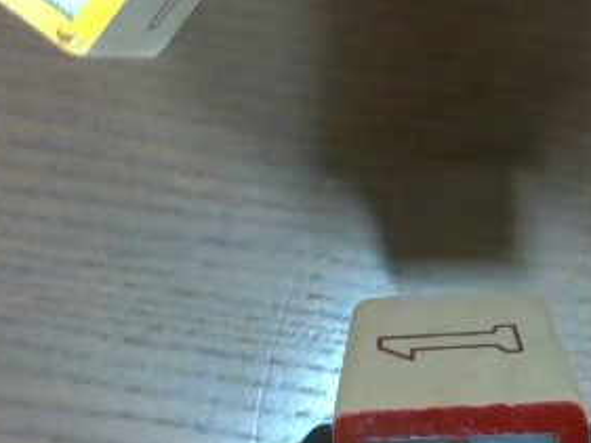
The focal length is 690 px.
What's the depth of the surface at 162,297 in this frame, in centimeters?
15

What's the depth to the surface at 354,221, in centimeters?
14

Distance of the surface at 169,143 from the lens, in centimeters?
14

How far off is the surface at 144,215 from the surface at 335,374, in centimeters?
5

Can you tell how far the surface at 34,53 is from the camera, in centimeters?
14

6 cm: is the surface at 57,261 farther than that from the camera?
yes

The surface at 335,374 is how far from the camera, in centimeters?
15

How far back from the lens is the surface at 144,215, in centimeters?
14

